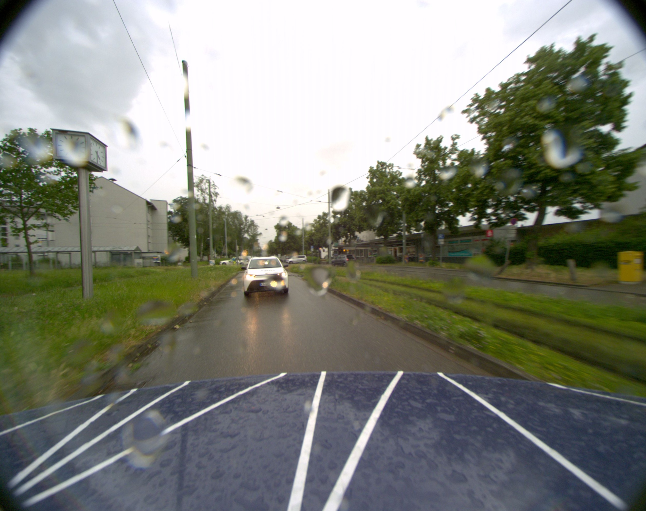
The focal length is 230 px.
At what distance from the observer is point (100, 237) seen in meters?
36.5

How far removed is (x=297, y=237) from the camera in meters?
72.4

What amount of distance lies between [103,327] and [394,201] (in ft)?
84.1

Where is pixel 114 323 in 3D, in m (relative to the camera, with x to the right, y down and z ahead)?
(-4.13, 1.29, 4.47)

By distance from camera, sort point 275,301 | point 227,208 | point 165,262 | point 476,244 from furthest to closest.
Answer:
1. point 227,208
2. point 165,262
3. point 476,244
4. point 275,301

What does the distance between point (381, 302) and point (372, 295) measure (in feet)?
3.41

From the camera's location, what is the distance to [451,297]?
25.2 feet

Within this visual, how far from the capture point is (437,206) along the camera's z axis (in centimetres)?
2108

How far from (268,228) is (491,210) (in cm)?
4665

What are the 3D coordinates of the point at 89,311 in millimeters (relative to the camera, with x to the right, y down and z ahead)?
(-5433, 1226, 5240)

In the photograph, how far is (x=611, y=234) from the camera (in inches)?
555

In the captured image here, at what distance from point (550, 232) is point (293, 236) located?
200 feet

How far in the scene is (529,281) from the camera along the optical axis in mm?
11345

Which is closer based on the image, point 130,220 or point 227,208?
point 130,220

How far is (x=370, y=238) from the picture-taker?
44.5 m

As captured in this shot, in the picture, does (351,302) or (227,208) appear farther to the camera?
(227,208)

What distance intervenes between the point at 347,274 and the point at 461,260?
16.1m

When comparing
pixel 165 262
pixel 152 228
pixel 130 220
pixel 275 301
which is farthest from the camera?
pixel 152 228

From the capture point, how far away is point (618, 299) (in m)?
7.45

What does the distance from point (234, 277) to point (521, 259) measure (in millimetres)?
22694

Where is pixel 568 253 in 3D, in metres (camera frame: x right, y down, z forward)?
(16.45, -0.28, 15.28)

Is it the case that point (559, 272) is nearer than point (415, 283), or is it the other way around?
point (415, 283)

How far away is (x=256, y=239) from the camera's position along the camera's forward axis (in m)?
76.1
